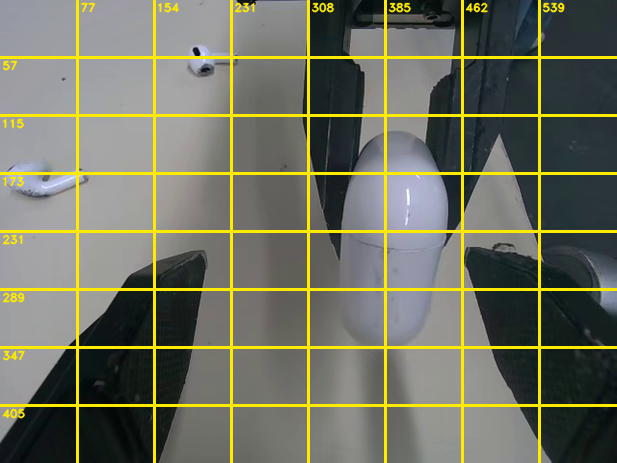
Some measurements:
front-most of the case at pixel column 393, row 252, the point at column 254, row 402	the case at pixel column 393, row 252
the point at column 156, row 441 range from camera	3 in
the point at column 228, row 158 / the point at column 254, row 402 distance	5 in
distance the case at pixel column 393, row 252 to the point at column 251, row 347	3 in
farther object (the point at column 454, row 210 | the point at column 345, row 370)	the point at column 345, row 370
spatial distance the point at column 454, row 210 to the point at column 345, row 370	3 in
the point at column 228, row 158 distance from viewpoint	7 in
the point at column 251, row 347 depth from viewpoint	6 in
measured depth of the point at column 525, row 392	3 in
